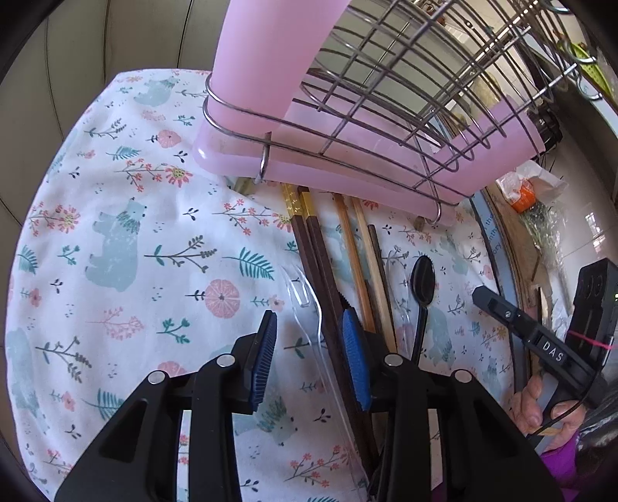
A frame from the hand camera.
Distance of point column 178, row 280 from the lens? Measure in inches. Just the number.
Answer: 4.8
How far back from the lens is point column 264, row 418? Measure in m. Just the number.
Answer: 0.110
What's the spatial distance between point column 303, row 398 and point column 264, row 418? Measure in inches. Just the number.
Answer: 1.1
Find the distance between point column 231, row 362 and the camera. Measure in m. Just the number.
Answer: 0.077
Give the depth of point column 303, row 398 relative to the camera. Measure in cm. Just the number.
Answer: 12.5
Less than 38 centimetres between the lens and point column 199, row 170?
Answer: Yes
